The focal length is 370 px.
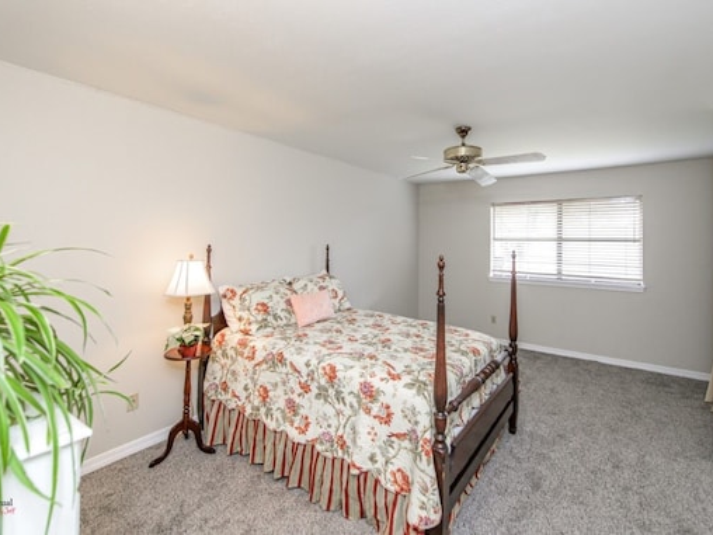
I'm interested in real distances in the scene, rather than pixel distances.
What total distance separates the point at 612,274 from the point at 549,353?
1.26 metres

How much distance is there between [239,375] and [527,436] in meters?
2.21

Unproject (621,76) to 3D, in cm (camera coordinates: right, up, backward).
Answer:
(150, 108, -200)

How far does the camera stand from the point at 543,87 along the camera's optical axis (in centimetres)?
218

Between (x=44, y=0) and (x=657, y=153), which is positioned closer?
(x=44, y=0)

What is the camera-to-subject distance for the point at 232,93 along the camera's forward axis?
247 cm

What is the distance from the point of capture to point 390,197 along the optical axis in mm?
5204

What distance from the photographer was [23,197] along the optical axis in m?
2.30

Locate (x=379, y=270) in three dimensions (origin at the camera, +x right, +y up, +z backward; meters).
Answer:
(0.33, -0.04, -5.04)

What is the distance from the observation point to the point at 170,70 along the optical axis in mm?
2200

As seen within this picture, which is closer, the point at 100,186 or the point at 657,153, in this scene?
the point at 100,186

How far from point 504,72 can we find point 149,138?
241 cm

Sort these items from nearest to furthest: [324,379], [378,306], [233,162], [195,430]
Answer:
[324,379], [195,430], [233,162], [378,306]

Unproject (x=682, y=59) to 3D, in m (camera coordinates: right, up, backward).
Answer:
(1.68, 1.07, -1.79)

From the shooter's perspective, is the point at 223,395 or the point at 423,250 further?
the point at 423,250

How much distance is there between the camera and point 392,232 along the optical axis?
5260mm

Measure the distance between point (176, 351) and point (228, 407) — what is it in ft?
1.79

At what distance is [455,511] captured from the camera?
79.0 inches

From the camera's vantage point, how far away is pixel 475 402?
87.9 inches

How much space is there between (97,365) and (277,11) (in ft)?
7.85

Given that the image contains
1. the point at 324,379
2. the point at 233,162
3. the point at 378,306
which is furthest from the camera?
the point at 378,306

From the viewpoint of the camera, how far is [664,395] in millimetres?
3396

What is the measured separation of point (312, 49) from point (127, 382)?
8.13 ft
